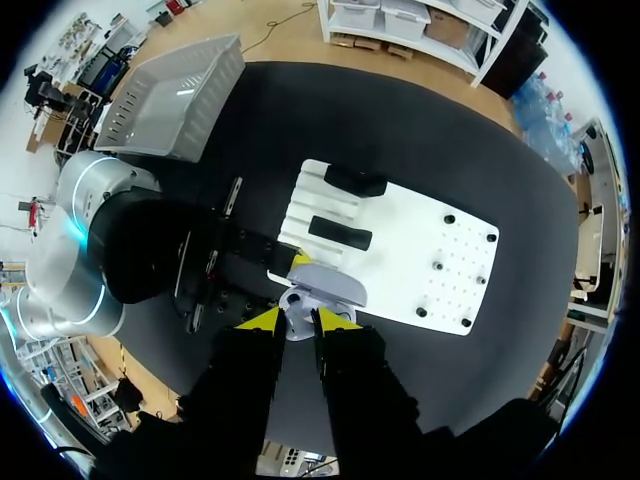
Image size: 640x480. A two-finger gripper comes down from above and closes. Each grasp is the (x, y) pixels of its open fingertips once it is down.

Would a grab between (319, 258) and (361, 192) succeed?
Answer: No

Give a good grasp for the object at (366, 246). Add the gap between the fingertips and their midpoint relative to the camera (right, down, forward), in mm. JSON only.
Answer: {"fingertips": [[333, 251], [344, 216]], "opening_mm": 42, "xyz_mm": [36, 0, 235]}

